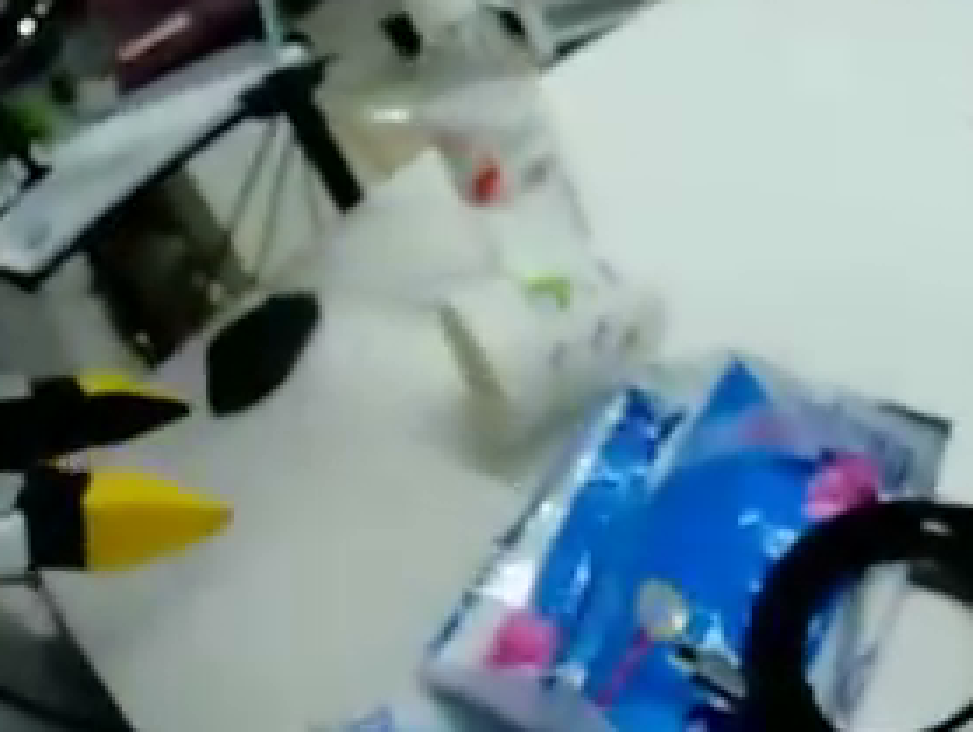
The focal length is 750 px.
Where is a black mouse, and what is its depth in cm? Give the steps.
Position in the image: (250, 355)
Edges: (209, 385), (319, 311)
Size in pixels = √((319 - 209)² + (385 - 311)²) = 133 px
Real size ≈ 8.4 cm
Depth = focal length × real size / size in pixels = 750 × 8.4 / 133 = 47.4 cm
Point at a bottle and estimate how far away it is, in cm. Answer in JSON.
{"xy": [484, 110], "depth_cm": 31.2}
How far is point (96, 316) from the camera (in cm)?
155.2
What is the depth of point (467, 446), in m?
0.332
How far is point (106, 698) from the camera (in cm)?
32.0
